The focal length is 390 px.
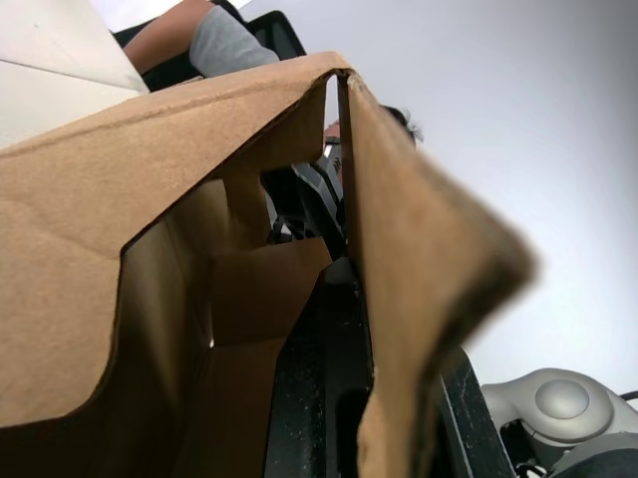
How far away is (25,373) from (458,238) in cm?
7.3

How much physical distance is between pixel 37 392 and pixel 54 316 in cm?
1.4

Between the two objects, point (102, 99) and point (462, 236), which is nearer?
point (462, 236)

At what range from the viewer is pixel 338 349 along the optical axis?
0.212 feet

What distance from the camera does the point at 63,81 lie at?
1.255ft

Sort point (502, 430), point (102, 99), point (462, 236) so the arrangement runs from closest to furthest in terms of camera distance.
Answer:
point (462, 236) < point (502, 430) < point (102, 99)

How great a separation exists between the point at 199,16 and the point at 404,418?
0.96m

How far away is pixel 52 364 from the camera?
0.07 meters

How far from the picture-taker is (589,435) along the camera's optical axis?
0.26m

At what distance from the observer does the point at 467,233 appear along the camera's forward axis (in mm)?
50

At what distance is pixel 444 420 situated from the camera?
6.0 centimetres

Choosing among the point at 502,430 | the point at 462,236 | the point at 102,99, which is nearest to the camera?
the point at 462,236

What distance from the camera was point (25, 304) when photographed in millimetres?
64

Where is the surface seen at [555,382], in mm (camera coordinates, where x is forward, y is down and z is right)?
(294, 110, 179)

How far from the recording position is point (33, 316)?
2.54 inches

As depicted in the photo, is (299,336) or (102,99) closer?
(299,336)

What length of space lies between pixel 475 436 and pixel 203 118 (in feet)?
0.20

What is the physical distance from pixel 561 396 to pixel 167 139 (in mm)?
329

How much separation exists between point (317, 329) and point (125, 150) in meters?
0.04

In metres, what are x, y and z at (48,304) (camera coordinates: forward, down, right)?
(0.063, 0.011, -0.044)

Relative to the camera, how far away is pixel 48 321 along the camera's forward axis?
6.4cm

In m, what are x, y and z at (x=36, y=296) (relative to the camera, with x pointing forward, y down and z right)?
(0.063, 0.009, -0.046)

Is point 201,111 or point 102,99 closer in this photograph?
point 201,111
